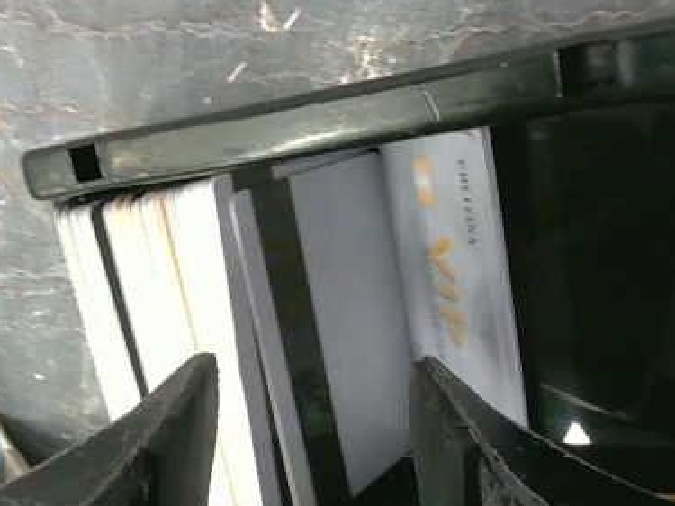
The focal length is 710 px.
The camera is separated from point (123, 146) by thirteen centimetres.
Point (74, 180) lies at roughly fourteen centimetres from the camera.
Between point (146, 335) and point (207, 373), the one closer to the camera is point (207, 373).
